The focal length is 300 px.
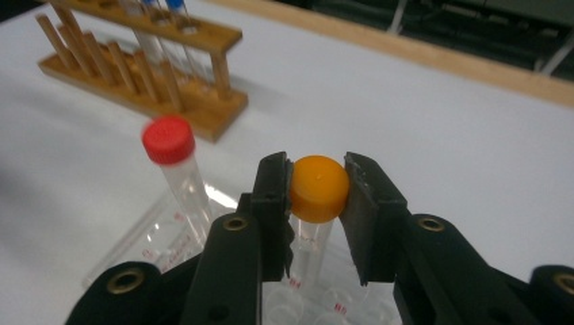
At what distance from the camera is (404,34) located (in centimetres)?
162.0

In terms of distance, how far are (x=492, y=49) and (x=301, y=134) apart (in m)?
1.750

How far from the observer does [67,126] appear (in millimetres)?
296

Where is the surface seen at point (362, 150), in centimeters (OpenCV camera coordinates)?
(7.5, -1.1, 29.1)

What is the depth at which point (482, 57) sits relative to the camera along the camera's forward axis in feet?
4.929

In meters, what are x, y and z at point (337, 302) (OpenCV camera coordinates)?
(0.036, 0.098, 0.204)

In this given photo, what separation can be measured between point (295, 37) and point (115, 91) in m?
0.245

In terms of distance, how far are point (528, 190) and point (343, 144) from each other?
0.174 metres

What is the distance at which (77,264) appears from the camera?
0.212 m

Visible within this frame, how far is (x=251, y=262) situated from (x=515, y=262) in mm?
256

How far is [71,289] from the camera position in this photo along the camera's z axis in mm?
202

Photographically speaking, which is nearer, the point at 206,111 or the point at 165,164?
the point at 165,164

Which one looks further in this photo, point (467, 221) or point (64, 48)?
point (64, 48)

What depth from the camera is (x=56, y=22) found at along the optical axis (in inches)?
16.45

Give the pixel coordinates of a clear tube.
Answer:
(317, 188)

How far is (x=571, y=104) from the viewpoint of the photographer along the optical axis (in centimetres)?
37.5

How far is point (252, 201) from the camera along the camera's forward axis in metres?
0.074

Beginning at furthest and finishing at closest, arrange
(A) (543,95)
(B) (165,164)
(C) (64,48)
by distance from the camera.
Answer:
(A) (543,95) > (C) (64,48) > (B) (165,164)

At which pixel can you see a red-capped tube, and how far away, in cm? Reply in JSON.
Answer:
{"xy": [168, 141], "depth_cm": 12.1}
